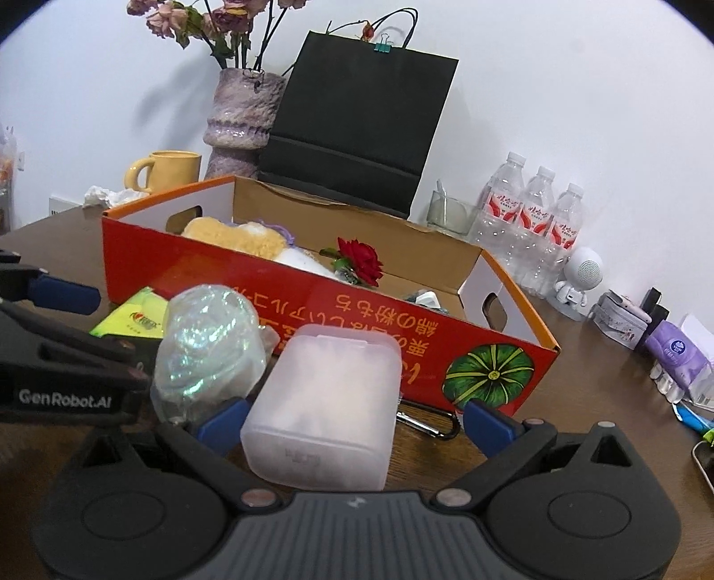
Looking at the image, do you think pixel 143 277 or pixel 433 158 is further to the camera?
pixel 433 158

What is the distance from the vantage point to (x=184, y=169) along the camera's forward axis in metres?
0.442

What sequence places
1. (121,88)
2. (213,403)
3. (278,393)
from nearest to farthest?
1. (213,403)
2. (278,393)
3. (121,88)

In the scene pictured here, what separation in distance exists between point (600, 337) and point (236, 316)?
24.50 inches

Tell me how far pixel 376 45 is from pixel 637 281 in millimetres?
688

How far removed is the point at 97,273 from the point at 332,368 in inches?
10.03

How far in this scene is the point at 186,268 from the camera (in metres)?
0.185

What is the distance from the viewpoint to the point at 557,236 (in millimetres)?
496

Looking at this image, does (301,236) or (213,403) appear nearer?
(213,403)

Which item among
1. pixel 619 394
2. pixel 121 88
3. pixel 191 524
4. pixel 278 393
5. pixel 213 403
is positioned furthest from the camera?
pixel 121 88

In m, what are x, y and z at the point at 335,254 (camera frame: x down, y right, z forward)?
(-0.082, -0.028, 0.404)

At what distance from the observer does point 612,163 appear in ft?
1.465

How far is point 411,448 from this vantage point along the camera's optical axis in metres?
0.185

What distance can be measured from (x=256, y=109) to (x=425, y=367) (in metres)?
0.510

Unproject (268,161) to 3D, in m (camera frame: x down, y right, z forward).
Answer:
(-0.260, -0.146, 0.485)

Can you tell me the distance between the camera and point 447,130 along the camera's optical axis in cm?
51.1

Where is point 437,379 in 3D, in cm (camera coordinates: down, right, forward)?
(3.7, 5.0, 20.6)

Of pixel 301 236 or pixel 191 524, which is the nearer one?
pixel 191 524

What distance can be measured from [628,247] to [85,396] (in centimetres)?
79.8

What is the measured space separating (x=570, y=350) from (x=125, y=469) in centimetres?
48.5

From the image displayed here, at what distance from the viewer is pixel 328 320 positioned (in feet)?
0.629

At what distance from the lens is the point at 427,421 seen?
0.207m

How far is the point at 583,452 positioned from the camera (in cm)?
6.5
